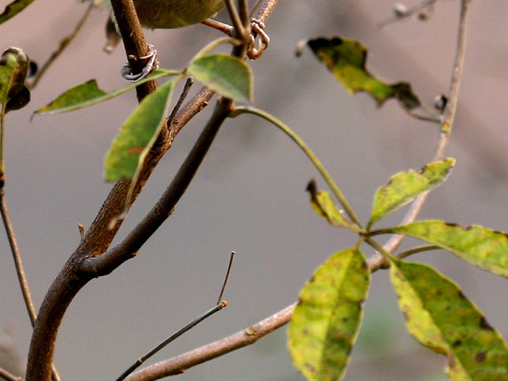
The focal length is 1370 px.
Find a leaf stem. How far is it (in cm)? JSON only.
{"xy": [306, 152], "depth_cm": 40.5}
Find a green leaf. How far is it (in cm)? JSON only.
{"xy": [329, 321], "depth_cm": 38.6}
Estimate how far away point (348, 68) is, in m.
0.55
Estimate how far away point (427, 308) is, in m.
0.39
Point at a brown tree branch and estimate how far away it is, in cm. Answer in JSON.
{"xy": [200, 355], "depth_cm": 52.3}
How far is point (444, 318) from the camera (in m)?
0.39
